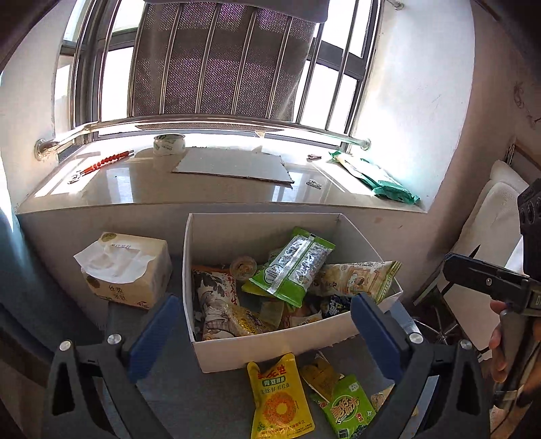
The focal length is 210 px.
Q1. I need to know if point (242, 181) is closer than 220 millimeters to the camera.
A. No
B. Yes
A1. A.

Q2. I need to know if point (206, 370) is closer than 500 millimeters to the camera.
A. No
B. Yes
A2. B.

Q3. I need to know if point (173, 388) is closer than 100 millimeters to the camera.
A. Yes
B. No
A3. B.

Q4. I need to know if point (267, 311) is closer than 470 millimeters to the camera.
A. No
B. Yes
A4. B.

